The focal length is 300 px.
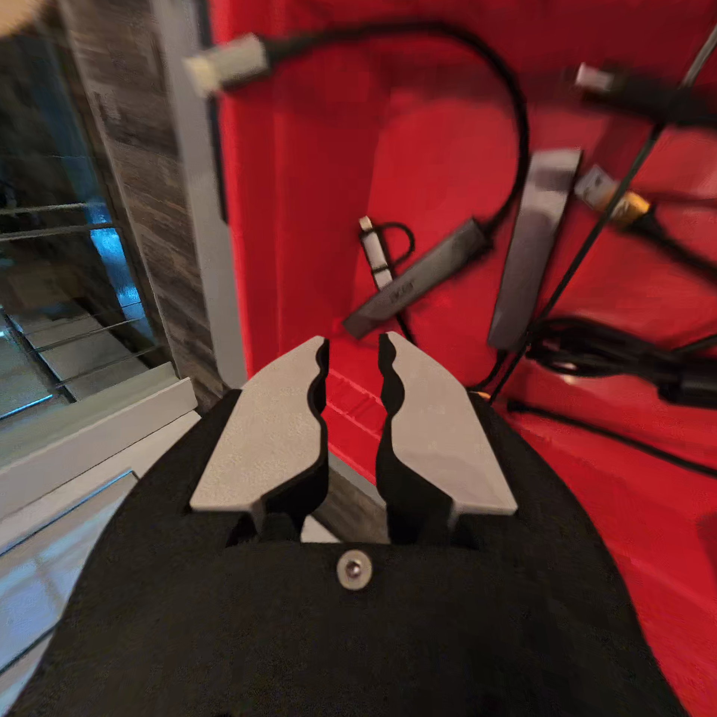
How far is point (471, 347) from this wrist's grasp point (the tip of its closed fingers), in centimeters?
10.6

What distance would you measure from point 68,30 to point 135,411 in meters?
2.47

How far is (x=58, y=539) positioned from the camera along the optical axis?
2.20 meters

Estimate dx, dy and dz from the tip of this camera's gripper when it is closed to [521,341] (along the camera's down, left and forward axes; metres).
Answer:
(-0.002, -0.099, 0.037)

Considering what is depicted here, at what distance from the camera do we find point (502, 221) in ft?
0.55

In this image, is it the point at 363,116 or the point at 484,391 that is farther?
the point at 484,391

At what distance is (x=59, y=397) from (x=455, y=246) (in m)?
4.10

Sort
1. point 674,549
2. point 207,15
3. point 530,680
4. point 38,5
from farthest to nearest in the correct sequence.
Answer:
point 207,15
point 674,549
point 38,5
point 530,680

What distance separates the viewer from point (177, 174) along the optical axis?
1.57 meters

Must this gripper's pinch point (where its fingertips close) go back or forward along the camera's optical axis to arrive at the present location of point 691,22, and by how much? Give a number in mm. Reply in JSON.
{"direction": "back", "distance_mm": 60}

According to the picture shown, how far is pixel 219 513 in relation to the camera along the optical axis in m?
0.06

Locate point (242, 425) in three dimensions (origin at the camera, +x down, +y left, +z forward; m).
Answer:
(0.018, 0.031, 0.081)

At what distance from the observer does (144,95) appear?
1.45 metres

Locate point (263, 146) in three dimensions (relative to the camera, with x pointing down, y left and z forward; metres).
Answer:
(-0.099, 0.045, 0.140)

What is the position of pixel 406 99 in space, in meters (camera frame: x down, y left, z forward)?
(-0.148, -0.027, 0.171)

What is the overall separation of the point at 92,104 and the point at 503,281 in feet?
8.95

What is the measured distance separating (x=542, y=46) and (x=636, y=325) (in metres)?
0.13

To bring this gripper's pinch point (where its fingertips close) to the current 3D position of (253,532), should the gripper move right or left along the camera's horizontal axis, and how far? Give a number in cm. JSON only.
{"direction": "left", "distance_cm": 2.1}

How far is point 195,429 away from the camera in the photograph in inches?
3.12

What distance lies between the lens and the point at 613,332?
0.488ft

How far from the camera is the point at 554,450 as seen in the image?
0.664 ft

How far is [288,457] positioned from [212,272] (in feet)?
1.23

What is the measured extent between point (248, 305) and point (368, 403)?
10.4 centimetres

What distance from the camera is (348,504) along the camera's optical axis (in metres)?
2.09

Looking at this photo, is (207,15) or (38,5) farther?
(207,15)

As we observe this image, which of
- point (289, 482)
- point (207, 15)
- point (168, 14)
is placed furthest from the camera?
point (168, 14)
